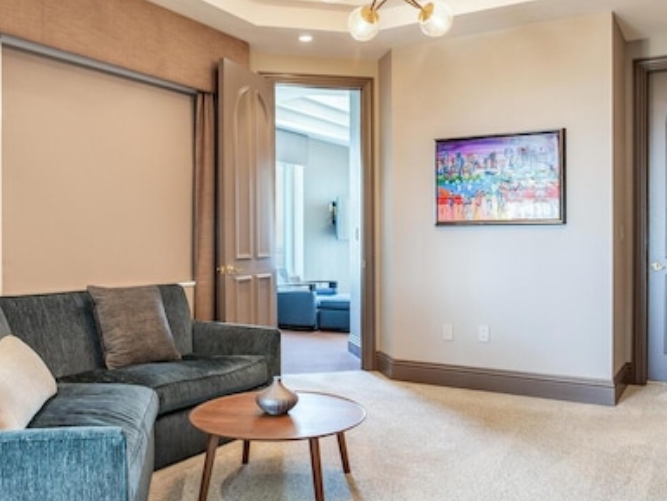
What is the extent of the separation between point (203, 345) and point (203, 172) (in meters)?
1.30

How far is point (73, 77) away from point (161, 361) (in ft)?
5.63

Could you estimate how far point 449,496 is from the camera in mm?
2645

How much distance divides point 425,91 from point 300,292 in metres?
3.95

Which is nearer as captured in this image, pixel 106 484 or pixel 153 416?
pixel 106 484

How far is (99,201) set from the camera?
385cm

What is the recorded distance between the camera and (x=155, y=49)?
157 inches

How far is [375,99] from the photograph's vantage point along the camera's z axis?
16.9 feet

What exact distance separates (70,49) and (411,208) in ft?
8.35

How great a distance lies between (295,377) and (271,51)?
2.55m

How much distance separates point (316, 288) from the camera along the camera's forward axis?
352 inches

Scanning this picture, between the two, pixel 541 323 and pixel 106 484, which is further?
pixel 541 323

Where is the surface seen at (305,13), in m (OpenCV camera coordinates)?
(-0.19, -1.62, 4.41)

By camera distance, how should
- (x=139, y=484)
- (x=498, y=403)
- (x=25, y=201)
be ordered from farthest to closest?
(x=498, y=403) > (x=25, y=201) > (x=139, y=484)

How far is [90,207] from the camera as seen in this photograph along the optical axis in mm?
3804

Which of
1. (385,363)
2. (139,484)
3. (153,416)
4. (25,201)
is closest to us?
(139,484)

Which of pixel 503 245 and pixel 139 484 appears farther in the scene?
pixel 503 245

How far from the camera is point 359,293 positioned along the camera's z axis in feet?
18.4

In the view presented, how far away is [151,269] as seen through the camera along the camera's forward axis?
164 inches

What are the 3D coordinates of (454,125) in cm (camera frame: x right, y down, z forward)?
(87, -90, 463)

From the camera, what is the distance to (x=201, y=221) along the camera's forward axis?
14.5 feet

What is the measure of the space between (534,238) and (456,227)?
558 mm

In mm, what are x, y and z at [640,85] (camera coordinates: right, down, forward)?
(2207, -1182, 4636)
